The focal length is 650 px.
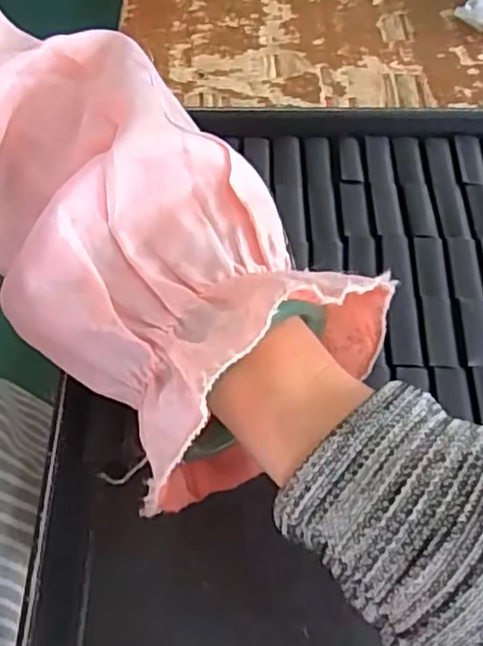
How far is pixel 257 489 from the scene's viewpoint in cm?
25.5

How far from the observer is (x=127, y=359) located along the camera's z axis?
203 mm

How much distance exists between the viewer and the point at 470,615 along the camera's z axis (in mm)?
146

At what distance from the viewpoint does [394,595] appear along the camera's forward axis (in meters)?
0.154

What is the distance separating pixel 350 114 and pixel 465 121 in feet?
0.194

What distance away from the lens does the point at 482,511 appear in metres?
0.150

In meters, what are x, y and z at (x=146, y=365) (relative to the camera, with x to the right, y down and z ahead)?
(-0.029, 0.012, 0.200)

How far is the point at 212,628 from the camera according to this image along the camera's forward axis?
0.798 ft

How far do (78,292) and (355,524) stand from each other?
0.341 ft

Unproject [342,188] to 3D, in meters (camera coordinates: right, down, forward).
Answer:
(0.048, -0.066, 0.309)

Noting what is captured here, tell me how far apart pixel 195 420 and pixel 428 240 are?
0.171 metres

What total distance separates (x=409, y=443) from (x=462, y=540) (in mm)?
24

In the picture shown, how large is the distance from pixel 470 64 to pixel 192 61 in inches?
6.57

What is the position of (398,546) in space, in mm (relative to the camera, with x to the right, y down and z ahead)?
(34, 48, 153)

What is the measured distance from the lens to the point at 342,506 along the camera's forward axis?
161 millimetres

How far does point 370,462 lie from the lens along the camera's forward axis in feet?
0.531

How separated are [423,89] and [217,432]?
9.95 inches

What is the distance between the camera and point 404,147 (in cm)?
32.6
